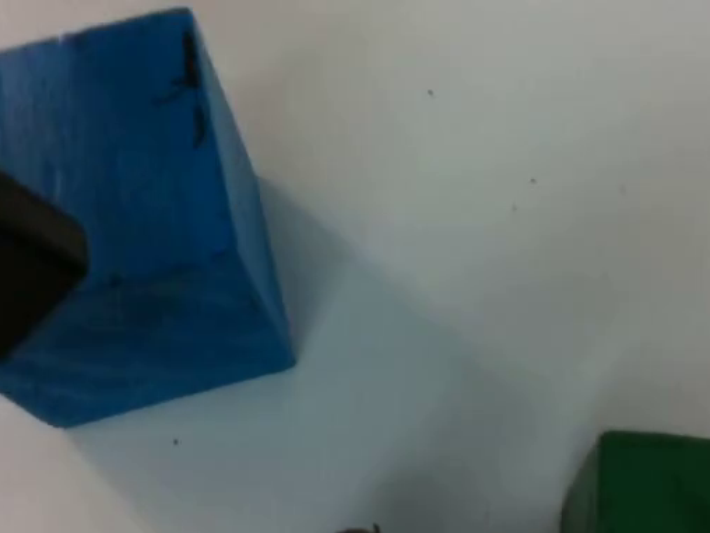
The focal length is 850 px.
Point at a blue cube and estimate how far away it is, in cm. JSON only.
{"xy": [106, 119], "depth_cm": 13.3}
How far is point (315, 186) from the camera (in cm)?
18.3
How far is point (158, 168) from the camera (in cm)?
12.9
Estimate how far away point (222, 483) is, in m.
0.160
